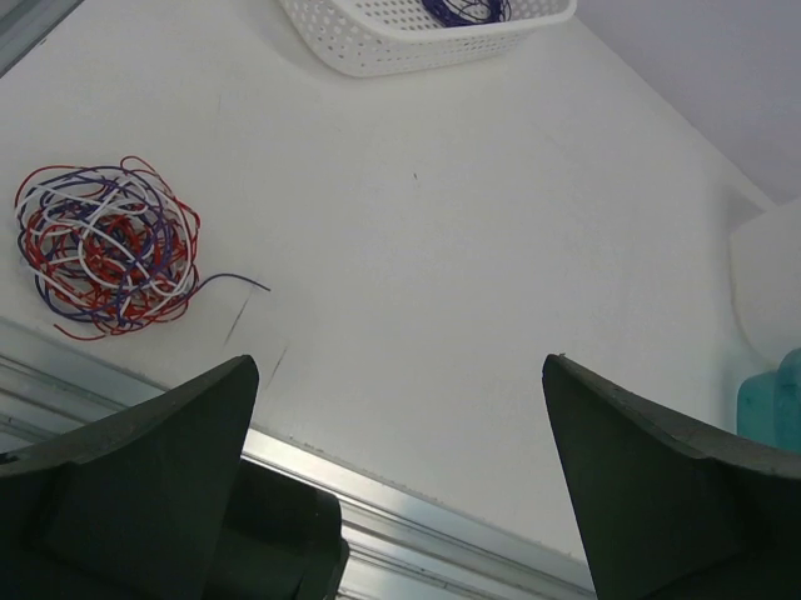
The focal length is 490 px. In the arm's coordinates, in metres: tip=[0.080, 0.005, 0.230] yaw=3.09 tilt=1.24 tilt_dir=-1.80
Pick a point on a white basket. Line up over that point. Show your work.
White basket: at (366, 38)
Where the gripper would land: (230, 429)
Gap right in the image ≈ 0.064 m
Gap up in the image ≈ 0.316 m
Image right, in the arm's axes = (cos(yaw), sin(yaw)) = (cos(3.09), sin(3.09)) = (-0.999, 0.052)
Image up, in the arm's axes = (-sin(yaw), cos(yaw)) = (-0.052, -0.999)
Move = gap right × image right + gap up × image up = 0.064 × (-0.999, 0.052) + 0.316 × (-0.052, -0.999) = (-0.080, -0.312) m
Goal = tip + move = (0.080, 0.005) + (-0.080, -0.312) = (0.000, -0.307) m
Length of the move = √((-0.080)² + (-0.312)²) = 0.322 m
Lined up to begin with (within 0.02 m)? 0.322 ≥ 0.02, so no
